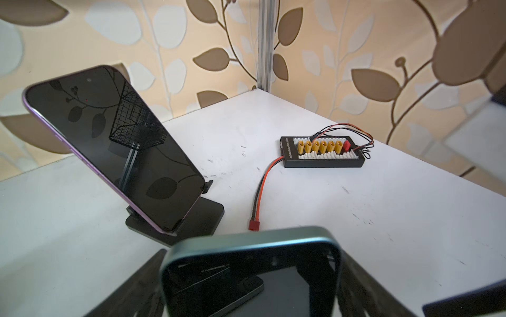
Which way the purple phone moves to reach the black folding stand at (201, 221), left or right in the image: right.
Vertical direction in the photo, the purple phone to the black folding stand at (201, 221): down.
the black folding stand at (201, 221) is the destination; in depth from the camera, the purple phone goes farther
